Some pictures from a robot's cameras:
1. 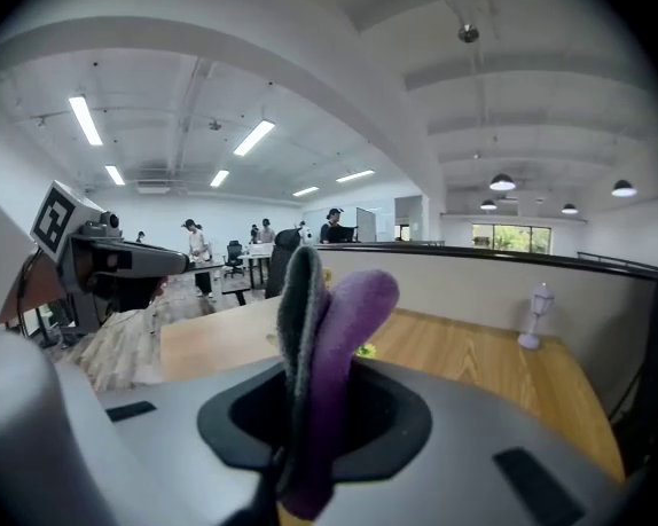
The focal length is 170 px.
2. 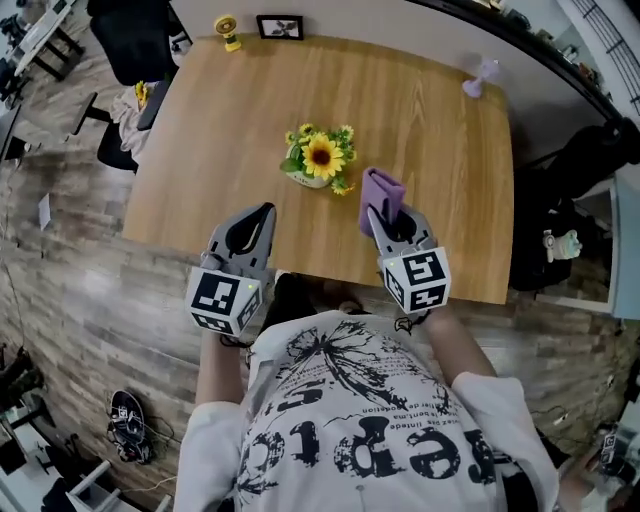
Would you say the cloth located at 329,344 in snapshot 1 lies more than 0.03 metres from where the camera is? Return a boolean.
true

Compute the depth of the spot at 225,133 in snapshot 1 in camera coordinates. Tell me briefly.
The camera is 2.65 metres from the spot at 225,133 in snapshot 1.

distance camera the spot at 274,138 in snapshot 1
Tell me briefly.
3.17 metres or so.

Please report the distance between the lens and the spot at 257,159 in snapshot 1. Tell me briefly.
It's about 3.90 metres away.

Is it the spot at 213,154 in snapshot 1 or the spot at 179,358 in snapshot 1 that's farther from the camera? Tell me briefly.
The spot at 213,154 in snapshot 1 is further.

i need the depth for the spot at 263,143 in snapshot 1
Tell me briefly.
About 3.29 metres from the camera.

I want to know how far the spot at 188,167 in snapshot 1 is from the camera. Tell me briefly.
3.35 metres from the camera.

